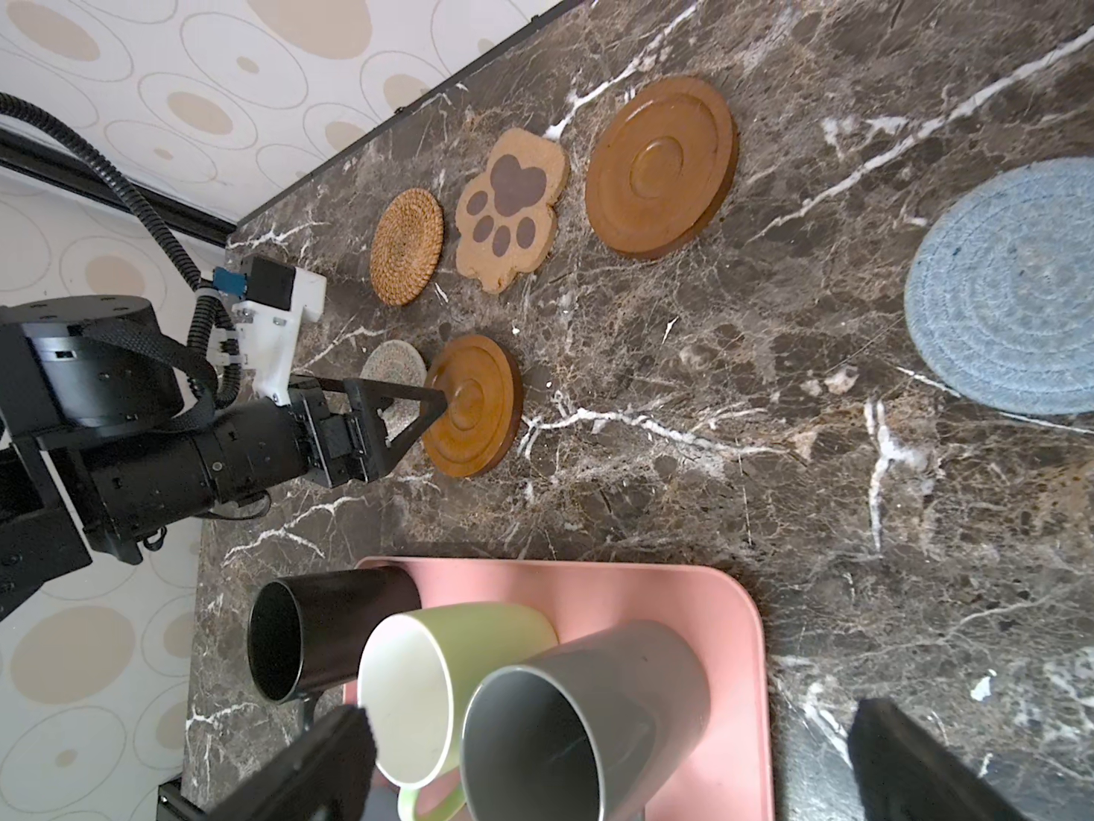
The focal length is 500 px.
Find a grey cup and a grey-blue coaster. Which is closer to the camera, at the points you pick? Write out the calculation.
Grey cup: pixel (585, 722), depth ≈ 19.7 cm
Grey-blue coaster: pixel (1067, 265), depth ≈ 21.9 cm
Compare the depths: 19.7 < 21.9
Closer: grey cup
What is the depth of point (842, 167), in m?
0.278
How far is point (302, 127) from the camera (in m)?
0.580
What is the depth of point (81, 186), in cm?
62.6
